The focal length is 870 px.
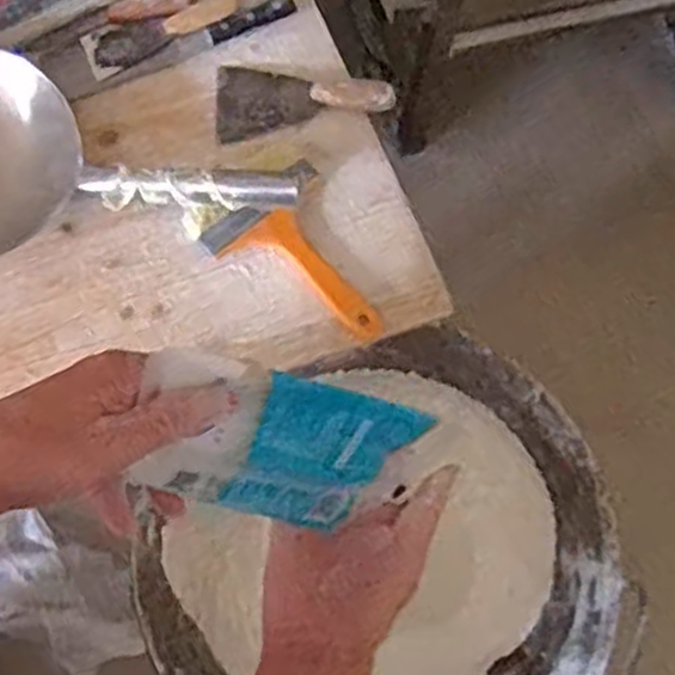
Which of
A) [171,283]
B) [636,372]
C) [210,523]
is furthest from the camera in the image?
[636,372]

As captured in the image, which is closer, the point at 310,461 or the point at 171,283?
the point at 310,461

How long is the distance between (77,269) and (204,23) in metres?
0.291

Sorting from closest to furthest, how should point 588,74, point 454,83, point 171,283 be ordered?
point 171,283 → point 454,83 → point 588,74

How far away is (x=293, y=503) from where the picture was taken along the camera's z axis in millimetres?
500

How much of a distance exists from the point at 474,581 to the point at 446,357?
25.1cm

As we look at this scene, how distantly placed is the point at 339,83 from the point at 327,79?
0.042 ft

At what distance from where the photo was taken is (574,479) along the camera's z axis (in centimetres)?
102.7

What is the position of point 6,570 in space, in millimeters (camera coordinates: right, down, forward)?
(-411, 286, 1081)

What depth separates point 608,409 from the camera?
1.935m

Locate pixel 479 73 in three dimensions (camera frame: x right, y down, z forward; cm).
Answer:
(24.7, -46.5, 151.4)

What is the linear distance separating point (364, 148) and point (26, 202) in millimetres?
325

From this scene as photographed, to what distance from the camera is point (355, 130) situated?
2.743ft

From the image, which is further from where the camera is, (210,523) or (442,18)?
(442,18)

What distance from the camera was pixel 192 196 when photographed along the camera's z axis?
0.765 meters

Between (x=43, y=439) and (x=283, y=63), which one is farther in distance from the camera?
(x=283, y=63)

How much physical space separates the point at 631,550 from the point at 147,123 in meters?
1.423

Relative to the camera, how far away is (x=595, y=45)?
167.8cm

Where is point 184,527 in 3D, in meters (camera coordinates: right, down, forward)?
(-0.174, 0.209, 0.991)

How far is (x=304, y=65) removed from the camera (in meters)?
0.855

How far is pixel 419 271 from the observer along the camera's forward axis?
2.622 feet

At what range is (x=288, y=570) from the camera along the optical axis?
1.755 ft

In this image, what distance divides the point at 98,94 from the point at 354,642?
581mm
